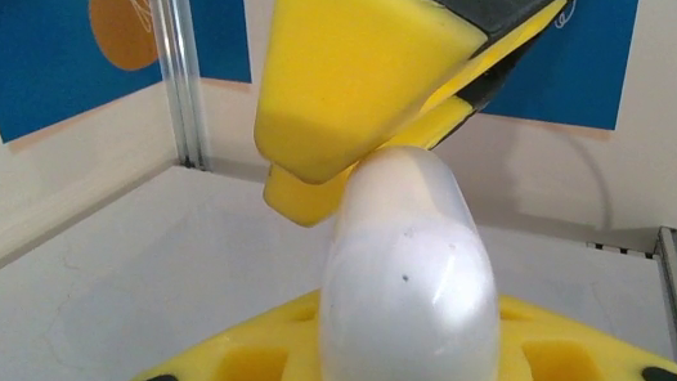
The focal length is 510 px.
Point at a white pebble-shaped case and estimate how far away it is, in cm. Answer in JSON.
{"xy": [406, 297], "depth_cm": 5.6}
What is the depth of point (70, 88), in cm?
64.4
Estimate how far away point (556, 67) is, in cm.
62.0
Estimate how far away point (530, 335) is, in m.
0.070
